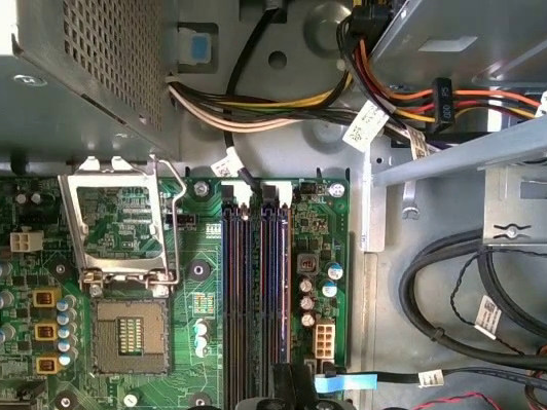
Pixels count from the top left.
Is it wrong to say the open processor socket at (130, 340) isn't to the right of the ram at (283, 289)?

no

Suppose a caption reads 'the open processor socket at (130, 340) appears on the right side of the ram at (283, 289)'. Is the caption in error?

yes

